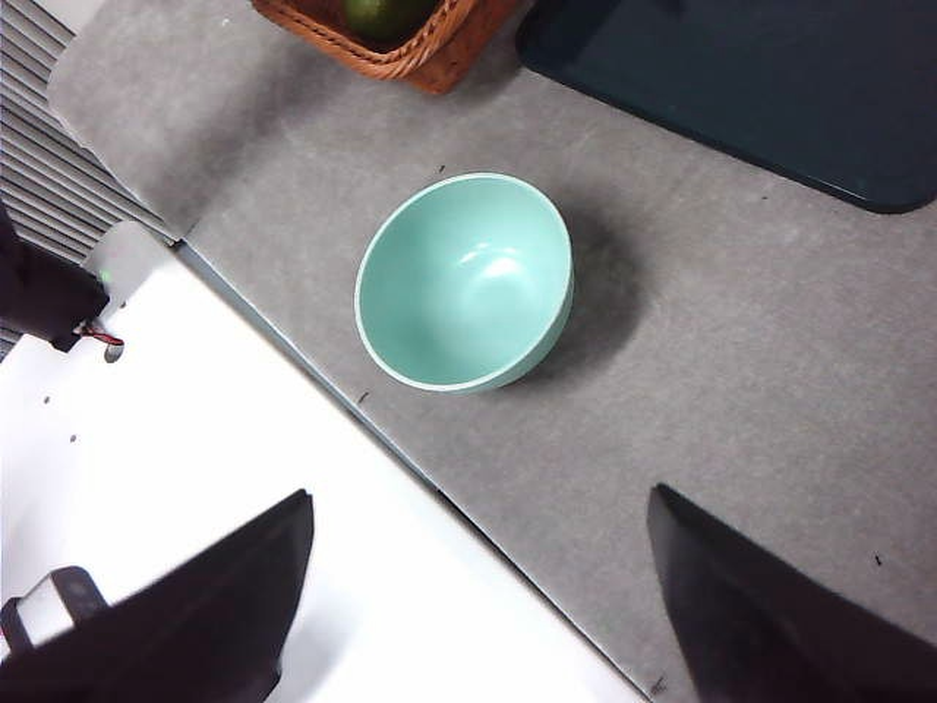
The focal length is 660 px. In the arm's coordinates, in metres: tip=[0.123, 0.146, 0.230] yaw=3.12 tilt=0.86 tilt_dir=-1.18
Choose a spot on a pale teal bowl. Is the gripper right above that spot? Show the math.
Pale teal bowl: pixel (463, 292)
Where the gripper would land: (675, 582)
Gap right in the picture ≈ -0.102 m
Gap up in the picture ≈ 0.162 m
Picture right, in the arm's axes = (cos(yaw), sin(yaw)) = (cos(3.12), sin(3.12)) = (-1.000, 0.022)
Picture up, in the arm's axes = (-sin(yaw), cos(yaw)) = (-0.022, -1.000)
Move = gap right * picture right + gap up * picture up = -0.102 * (-1.000, 0.022) + 0.162 * (-0.022, -1.000) = (0.098, -0.164) m
New position = tip + move = (0.123, 0.146) + (0.098, -0.164) = (0.221, -0.018) m
Length of the move = sqrt(0.098^2 + (-0.164)^2) = 0.191 m
Lined up (within 0.02 m)? 0.191 >= 0.02, so no
